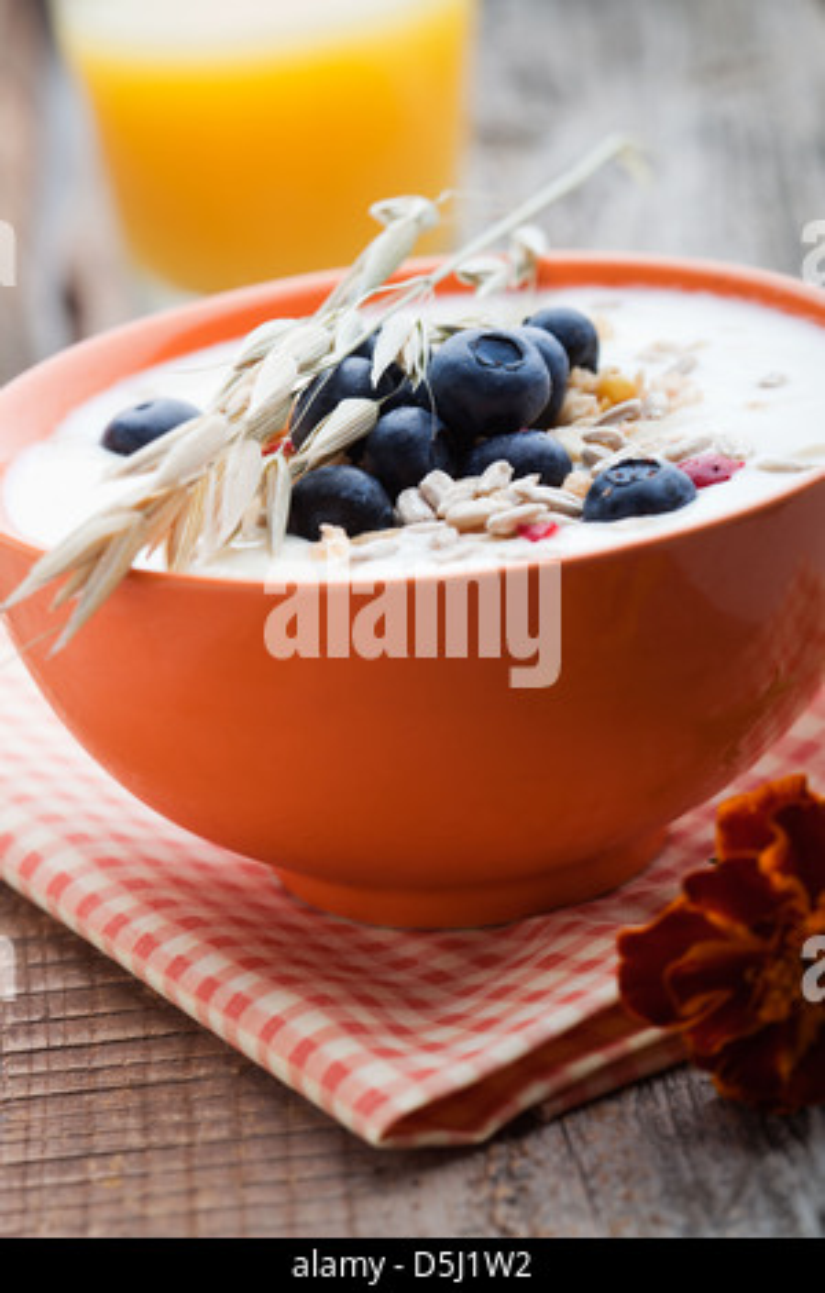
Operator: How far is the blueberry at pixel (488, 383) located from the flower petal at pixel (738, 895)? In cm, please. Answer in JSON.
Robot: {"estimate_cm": 7.8}
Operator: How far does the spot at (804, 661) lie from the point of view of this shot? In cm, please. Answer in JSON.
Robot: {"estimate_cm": 39.2}
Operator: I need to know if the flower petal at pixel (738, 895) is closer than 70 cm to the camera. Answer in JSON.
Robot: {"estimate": true}
